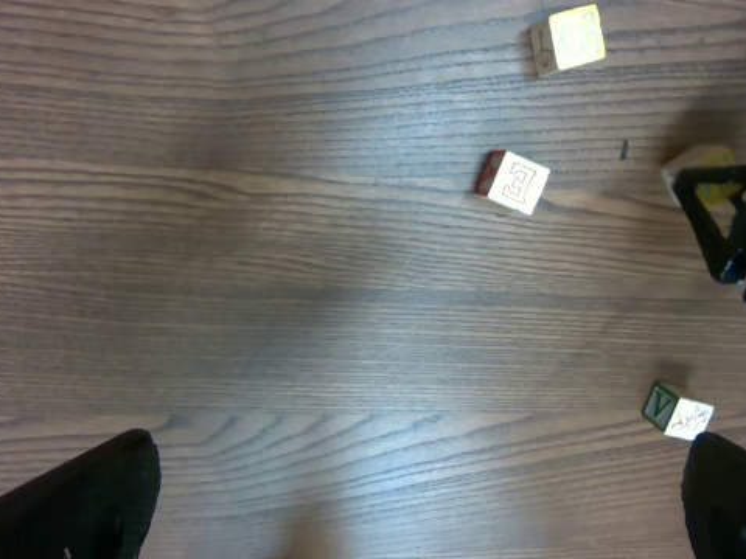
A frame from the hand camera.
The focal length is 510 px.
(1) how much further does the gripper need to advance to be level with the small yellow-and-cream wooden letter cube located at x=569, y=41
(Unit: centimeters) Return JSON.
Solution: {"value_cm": 24.5}
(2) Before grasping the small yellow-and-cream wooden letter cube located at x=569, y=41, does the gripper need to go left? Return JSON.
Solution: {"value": false}
